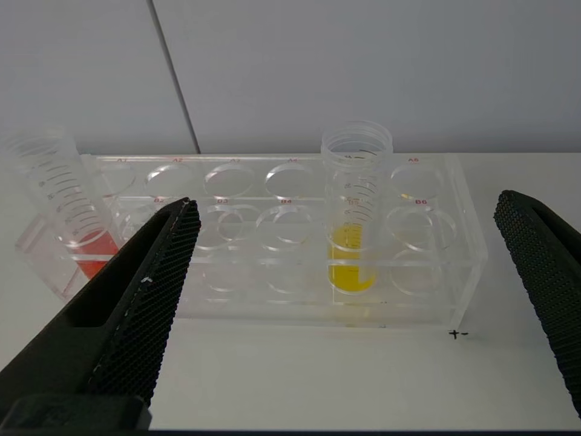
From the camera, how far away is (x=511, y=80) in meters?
0.312

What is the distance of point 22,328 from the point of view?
0.262 meters

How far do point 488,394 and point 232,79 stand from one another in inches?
11.50

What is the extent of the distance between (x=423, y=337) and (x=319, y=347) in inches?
2.45

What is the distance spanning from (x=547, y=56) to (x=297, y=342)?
289 millimetres

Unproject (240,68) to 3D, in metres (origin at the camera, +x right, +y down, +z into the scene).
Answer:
(-0.040, -0.122, 0.327)

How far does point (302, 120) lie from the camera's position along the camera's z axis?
0.355 metres

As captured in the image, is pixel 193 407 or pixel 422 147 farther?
pixel 422 147

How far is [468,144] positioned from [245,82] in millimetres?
209

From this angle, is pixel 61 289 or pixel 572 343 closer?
pixel 572 343

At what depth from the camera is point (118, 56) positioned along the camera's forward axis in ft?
1.080

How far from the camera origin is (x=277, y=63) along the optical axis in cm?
32.1

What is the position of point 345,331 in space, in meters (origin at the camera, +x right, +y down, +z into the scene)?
(0.034, 0.069, 0.236)

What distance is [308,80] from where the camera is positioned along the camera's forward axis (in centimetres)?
32.8

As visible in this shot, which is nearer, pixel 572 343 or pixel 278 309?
pixel 572 343

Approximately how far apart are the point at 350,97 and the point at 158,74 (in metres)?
0.163

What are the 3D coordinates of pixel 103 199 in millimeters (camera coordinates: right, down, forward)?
(-108, -11, 236)

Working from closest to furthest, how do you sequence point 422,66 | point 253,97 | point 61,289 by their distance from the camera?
point 61,289 → point 422,66 → point 253,97

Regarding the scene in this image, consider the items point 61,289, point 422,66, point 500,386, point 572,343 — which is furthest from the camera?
point 422,66

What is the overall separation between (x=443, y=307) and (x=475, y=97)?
0.645 feet

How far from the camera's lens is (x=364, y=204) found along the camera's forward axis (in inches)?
7.84

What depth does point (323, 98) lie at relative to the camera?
1.110 feet

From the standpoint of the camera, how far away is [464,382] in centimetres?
20.8
